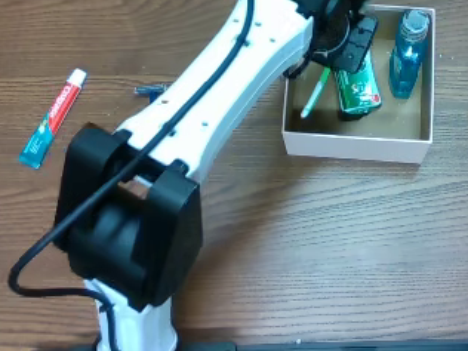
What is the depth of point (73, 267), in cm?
50.5
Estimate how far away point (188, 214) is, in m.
0.449
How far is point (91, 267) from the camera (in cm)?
48.7
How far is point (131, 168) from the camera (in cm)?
48.0
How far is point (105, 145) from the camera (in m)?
0.451
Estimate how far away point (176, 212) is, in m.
0.433
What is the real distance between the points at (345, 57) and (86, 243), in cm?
35.0
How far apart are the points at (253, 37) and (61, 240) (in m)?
0.203
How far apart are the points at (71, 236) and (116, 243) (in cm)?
3.4
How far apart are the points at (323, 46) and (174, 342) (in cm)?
33.8
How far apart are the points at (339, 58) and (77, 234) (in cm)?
34.7
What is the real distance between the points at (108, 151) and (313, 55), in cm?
33.0
